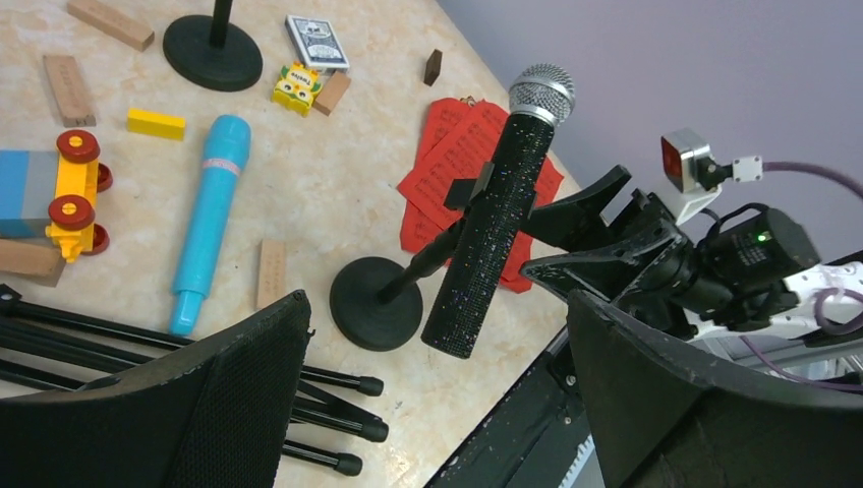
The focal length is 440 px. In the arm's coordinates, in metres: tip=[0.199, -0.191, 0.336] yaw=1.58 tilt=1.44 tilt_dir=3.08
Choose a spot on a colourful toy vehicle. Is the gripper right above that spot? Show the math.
Colourful toy vehicle: at (52, 180)
Spot straight below the gripper: (265, 433)
Offset right in the image ≈ -0.211 m
Offset up in the image ≈ 0.169 m
Image right, in the arm's axes = (cos(yaw), sin(yaw)) = (cos(1.58), sin(1.58)) = (-0.009, 1.000)
Image up, in the arm's axes = (-sin(yaw), cos(yaw)) = (-1.000, -0.009)
Move = offset right × image right + offset up × image up = -0.211 × (-0.009, 1.000) + 0.169 × (-1.000, -0.009) = (-0.167, -0.213) m
Target = tip + move = (0.199, -0.191) + (-0.167, -0.213) = (0.032, -0.404) m
Length of the move = √((-0.167)² + (-0.213)²) = 0.271 m
Lined up (within 0.02 m)? 0.271 ≥ 0.02, so no
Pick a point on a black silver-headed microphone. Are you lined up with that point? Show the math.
Black silver-headed microphone: at (540, 92)
Spot straight below the gripper: (265, 433)
Offset right in the image ≈ 0.106 m
Offset up in the image ≈ 0.206 m
Image right, in the arm's axes = (cos(yaw), sin(yaw)) = (cos(1.58), sin(1.58)) = (-0.009, 1.000)
Image up, in the arm's axes = (-sin(yaw), cos(yaw)) = (-1.000, -0.009)
Move = offset right × image right + offset up × image up = 0.106 × (-0.009, 1.000) + 0.206 × (-1.000, -0.009) = (-0.207, 0.104) m
Target = tip + move = (0.199, -0.191) + (-0.207, 0.104) = (-0.008, -0.087) m
Length of the move = √((-0.207)² + 0.104²) = 0.232 m
Lined up (within 0.02 m)? 0.232 ≥ 0.02, so no
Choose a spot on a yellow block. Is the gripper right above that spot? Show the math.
Yellow block: at (148, 122)
Spot straight below the gripper: (265, 433)
Offset right in the image ≈ -0.176 m
Offset up in the image ≈ 0.275 m
Image right, in the arm's axes = (cos(yaw), sin(yaw)) = (cos(1.58), sin(1.58)) = (-0.009, 1.000)
Image up, in the arm's axes = (-sin(yaw), cos(yaw)) = (-1.000, -0.009)
Move = offset right × image right + offset up × image up = -0.176 × (-0.009, 1.000) + 0.275 × (-1.000, -0.009) = (-0.273, -0.178) m
Target = tip + move = (0.199, -0.191) + (-0.273, -0.178) = (-0.074, -0.369) m
Length of the move = √((-0.273)² + (-0.178)²) = 0.326 m
Lined up (within 0.02 m)? 0.326 ≥ 0.02, so no
